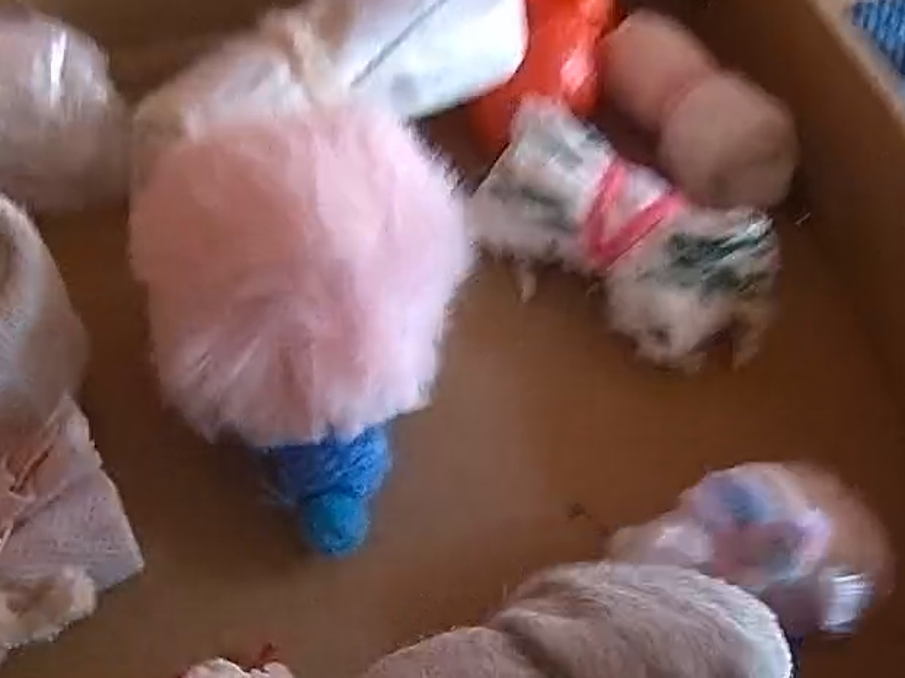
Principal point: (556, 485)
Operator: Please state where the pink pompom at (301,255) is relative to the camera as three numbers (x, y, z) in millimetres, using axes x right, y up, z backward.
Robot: [-39, 38, -172]
